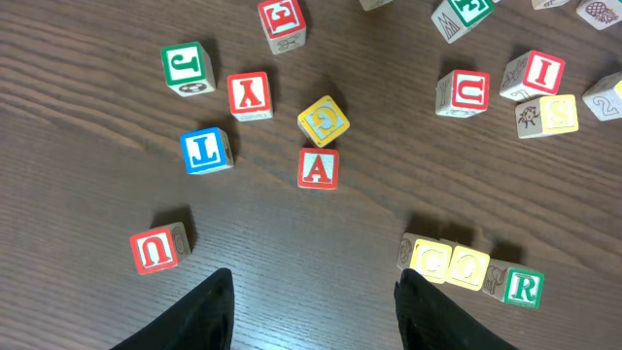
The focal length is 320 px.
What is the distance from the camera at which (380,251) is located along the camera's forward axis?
0.272 meters

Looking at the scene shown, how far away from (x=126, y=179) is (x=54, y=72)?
0.108m

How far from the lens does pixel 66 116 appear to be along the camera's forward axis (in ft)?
0.857

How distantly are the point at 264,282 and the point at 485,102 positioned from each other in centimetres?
23.1

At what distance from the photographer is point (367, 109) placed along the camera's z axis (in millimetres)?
274

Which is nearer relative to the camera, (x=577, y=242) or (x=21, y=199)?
(x=21, y=199)

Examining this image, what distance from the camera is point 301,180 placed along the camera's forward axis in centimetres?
24.0

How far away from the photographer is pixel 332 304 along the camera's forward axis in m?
0.269

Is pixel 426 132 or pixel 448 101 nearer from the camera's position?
pixel 448 101

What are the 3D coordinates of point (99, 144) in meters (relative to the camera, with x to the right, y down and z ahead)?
(-0.179, -0.026, 0.262)

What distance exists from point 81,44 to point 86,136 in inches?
3.07

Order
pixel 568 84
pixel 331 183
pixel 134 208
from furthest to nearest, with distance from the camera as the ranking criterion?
1. pixel 568 84
2. pixel 134 208
3. pixel 331 183

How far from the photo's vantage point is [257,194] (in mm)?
268

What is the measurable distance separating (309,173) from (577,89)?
0.847 ft

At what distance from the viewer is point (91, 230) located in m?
0.261

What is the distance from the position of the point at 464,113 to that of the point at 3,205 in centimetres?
38.7

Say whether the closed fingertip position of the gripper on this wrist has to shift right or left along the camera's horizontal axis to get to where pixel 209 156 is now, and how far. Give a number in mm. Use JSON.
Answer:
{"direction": "left", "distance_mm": 77}

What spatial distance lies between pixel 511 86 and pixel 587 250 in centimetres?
16.5

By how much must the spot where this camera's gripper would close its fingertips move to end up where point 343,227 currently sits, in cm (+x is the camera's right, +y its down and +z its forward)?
(2.7, 1.1, 17.6)

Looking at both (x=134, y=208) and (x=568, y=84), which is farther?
(x=568, y=84)

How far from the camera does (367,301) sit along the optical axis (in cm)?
27.1

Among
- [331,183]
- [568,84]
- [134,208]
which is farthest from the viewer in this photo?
[568,84]

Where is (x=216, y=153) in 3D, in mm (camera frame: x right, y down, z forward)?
(-73, -17, 236)

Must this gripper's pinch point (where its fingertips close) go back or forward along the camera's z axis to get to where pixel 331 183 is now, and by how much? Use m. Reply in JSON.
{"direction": "forward", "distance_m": 0.145}

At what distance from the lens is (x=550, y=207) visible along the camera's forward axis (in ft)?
0.920

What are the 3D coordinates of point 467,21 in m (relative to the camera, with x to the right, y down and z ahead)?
(0.122, -0.121, 0.248)

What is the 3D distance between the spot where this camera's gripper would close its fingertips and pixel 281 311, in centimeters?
19.2
